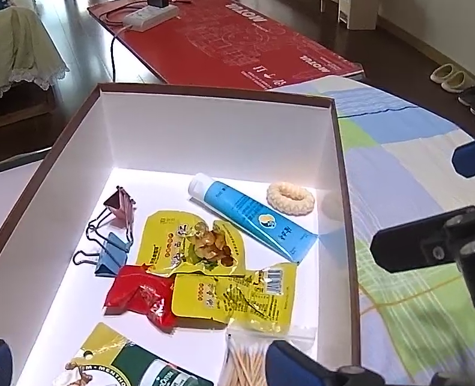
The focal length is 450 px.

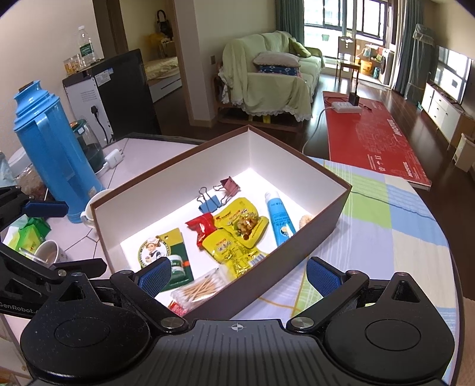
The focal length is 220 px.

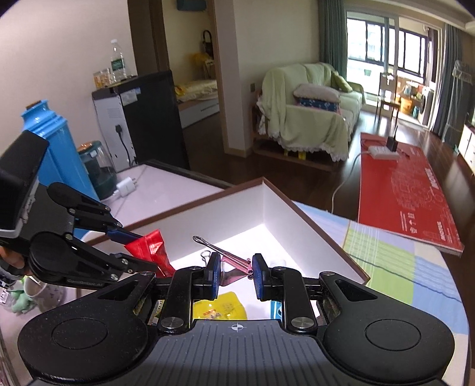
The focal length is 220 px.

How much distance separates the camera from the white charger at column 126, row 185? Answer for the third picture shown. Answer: 58.2 centimetres.
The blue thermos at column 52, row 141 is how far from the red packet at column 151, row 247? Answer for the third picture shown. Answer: 30.9 centimetres.
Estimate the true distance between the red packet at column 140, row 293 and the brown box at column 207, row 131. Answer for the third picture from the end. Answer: 19.3 centimetres.
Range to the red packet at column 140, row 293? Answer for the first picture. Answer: 36.4 centimetres.
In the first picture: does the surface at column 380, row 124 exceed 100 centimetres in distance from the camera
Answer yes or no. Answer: No.
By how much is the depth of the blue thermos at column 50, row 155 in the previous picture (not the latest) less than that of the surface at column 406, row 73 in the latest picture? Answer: 286.4 centimetres.
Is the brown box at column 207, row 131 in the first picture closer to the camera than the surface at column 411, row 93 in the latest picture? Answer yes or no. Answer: Yes.
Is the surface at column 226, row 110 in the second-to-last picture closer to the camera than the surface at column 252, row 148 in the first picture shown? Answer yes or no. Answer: No.
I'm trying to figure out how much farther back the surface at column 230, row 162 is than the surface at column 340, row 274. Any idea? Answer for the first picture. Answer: 18.6 centimetres.
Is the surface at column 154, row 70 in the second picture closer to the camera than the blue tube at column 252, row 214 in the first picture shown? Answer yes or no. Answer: No.
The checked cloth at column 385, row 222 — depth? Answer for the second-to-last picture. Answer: 38.7 centimetres.
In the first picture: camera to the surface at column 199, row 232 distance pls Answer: 42.3 centimetres.
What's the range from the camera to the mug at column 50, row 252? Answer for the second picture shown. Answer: 33.1 centimetres.
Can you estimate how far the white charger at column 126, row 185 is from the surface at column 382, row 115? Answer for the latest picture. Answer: 448.8 centimetres.
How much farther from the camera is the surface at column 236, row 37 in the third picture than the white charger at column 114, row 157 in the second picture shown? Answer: 91.4 centimetres.
